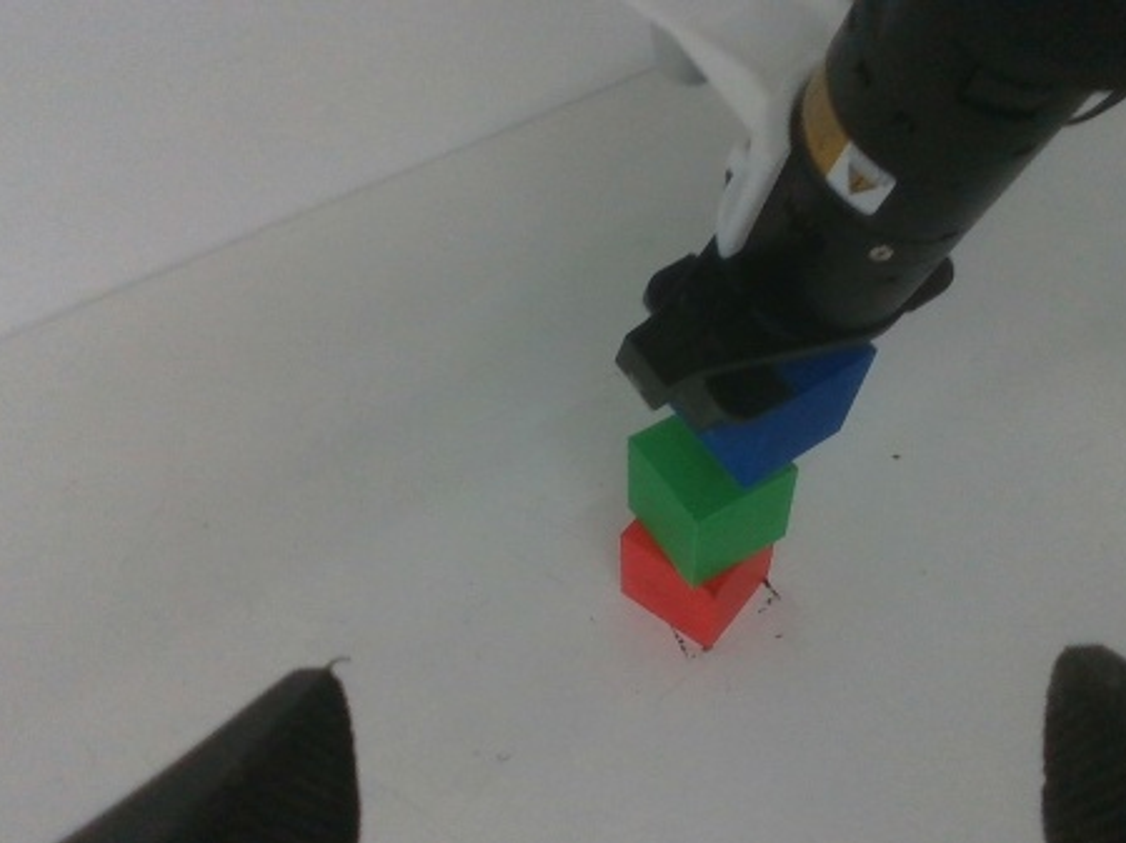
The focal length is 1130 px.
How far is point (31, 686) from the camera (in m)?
0.504
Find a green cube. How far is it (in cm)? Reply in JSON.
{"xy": [716, 521], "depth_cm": 44.6}
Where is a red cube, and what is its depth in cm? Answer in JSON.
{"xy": [699, 609], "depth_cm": 50.0}
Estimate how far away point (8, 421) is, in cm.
59.6
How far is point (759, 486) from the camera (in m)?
0.447
